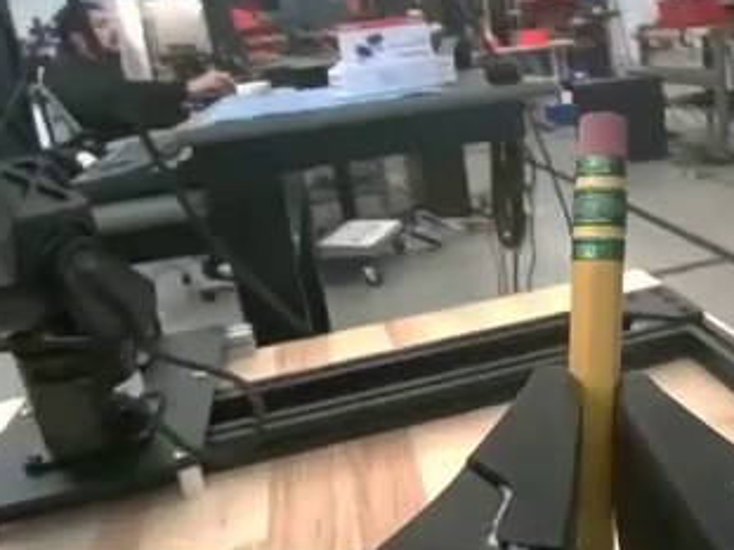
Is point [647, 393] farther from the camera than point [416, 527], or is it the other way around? point [647, 393]
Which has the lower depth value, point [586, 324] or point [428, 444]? point [586, 324]
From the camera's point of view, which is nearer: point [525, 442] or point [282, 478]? point [525, 442]
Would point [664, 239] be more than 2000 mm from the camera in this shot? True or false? true
